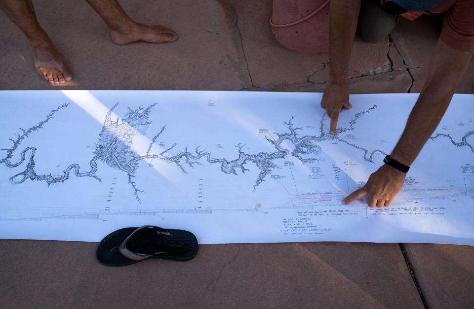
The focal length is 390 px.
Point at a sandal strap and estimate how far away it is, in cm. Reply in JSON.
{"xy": [138, 255], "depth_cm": 109.7}
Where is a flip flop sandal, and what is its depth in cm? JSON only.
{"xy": [146, 245], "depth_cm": 111.1}
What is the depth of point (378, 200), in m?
1.15
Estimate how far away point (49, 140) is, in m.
1.34
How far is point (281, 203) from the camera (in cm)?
120.7
